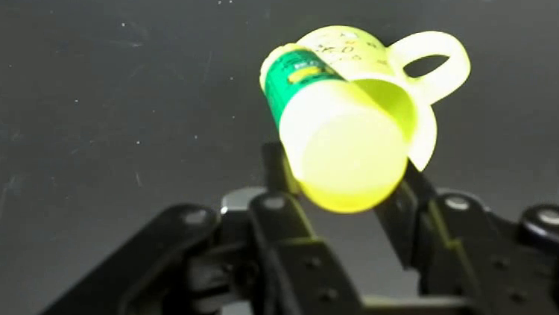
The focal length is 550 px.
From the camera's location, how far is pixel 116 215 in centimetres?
45.8

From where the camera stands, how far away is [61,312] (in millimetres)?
90

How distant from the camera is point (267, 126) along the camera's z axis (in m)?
0.425

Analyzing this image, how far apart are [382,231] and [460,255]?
38.5 cm

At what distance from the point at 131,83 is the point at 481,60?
259 mm

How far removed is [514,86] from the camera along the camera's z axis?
422mm

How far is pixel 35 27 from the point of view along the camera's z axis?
0.373 metres

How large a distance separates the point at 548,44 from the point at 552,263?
33.3cm

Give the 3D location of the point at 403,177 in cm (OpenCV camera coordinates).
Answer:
(3.3, 0.5, 15.2)

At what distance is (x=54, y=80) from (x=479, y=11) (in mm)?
311

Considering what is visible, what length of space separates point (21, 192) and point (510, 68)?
39.6cm

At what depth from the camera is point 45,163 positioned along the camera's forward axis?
1.406 ft

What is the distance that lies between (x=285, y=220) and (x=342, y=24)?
29.1 cm

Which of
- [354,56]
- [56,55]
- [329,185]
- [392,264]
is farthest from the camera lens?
[392,264]

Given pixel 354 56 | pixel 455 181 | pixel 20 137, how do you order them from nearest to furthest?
1. pixel 354 56
2. pixel 20 137
3. pixel 455 181

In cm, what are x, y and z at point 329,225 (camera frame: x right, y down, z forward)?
(4.1, 5.7, 47.6)

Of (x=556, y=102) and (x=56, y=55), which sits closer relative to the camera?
(x=56, y=55)

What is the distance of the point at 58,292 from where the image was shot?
49.7cm

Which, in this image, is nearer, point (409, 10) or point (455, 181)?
point (409, 10)

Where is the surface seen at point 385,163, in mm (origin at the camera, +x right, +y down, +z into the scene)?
(29, 1, 154)

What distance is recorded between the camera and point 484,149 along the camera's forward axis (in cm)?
44.8

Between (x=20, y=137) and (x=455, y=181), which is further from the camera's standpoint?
(x=455, y=181)

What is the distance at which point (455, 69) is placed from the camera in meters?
0.328
